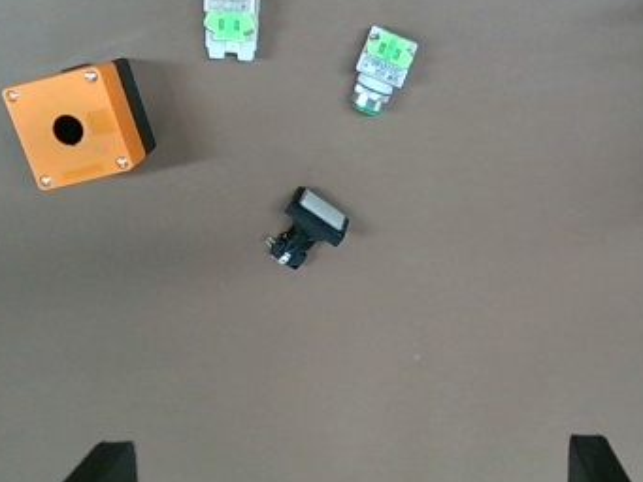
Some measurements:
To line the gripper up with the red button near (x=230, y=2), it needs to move 116 millimetres left.
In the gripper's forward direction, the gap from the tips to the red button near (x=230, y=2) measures 380 millimetres.
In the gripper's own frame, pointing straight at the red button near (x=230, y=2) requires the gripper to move up.
